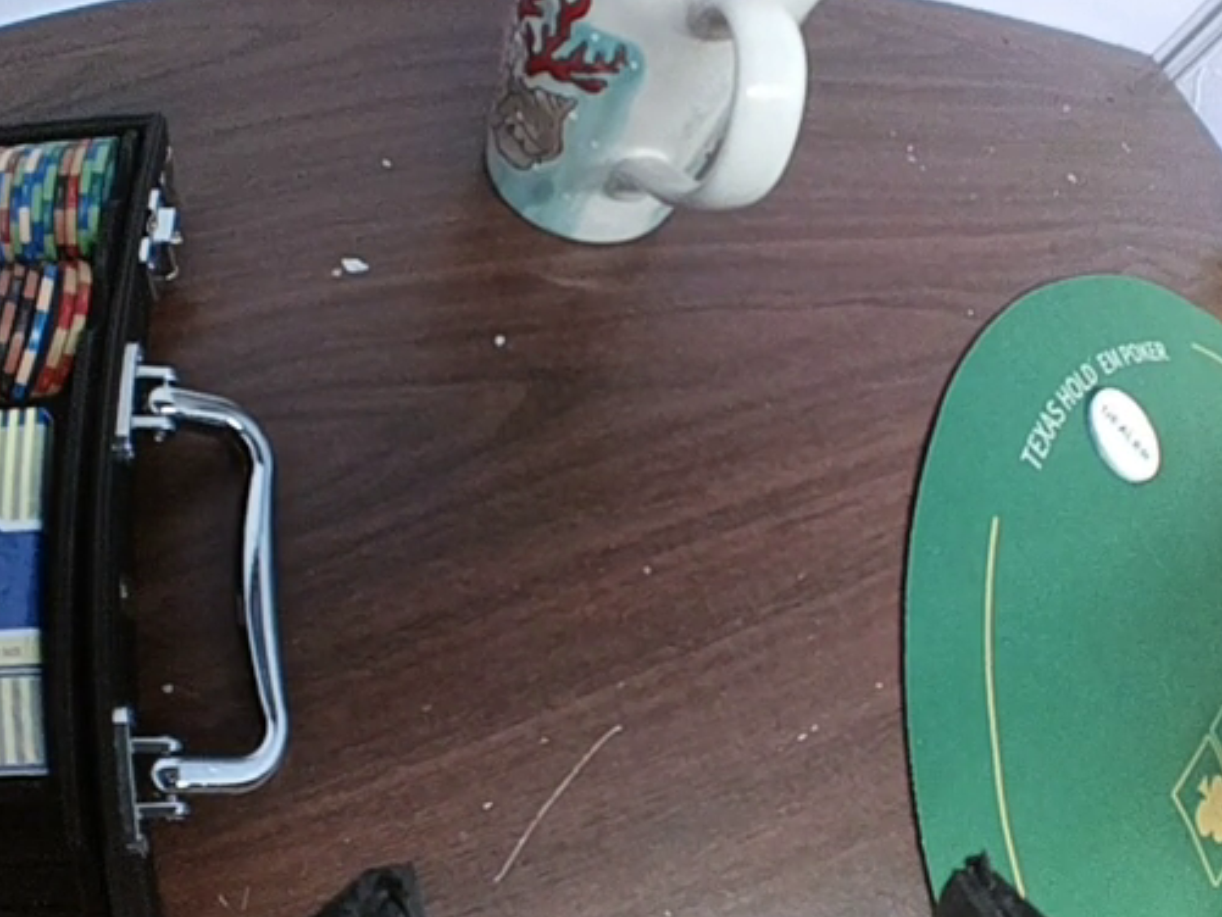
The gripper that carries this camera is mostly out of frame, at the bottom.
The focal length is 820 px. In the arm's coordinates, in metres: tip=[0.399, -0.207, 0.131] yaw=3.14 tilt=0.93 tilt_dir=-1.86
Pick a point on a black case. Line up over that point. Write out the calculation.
Black case: at (10, 886)
Where the gripper would land: (522, 882)
Offset right in the picture ≈ -0.134 m
Offset up in the picture ≈ -0.019 m
Picture right, in the arm's axes = (cos(yaw), sin(yaw)) = (cos(3.14), sin(3.14)) = (-1.000, 0.002)
Picture up, in the arm's axes = (-sin(yaw), cos(yaw)) = (-0.002, -1.000)
Move = offset right × picture right + offset up × picture up = -0.134 × (-1.000, 0.002) + (-0.019) × (-0.002, -1.000) = (0.134, 0.019) m
Target = tip + move = (0.399, -0.207) + (0.134, 0.019) = (0.533, -0.188) m
Distance to move = √(0.134² + 0.019²) = 0.135 m
Lined up before the move (within 0.02 m)? 0.135 ≥ 0.02, so no
